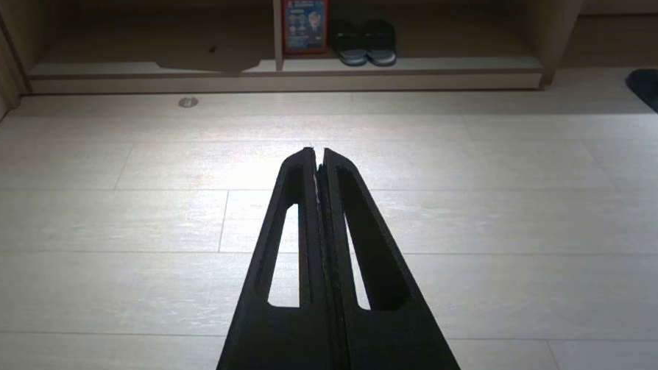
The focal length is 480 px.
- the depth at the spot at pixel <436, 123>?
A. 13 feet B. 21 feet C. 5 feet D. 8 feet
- C
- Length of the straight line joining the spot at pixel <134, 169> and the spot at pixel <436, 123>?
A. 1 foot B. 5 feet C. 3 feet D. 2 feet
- C
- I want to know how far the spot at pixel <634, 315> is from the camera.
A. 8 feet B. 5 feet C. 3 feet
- C
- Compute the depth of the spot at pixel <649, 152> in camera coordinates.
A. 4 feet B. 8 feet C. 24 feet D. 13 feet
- A
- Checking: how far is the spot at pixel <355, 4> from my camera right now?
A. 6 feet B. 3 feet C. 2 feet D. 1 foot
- A
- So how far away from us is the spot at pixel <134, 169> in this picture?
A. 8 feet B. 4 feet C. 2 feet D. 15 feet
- B
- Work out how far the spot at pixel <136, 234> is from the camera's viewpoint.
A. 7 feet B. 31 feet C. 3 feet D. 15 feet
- C
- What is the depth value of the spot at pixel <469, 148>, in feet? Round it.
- 4 feet.
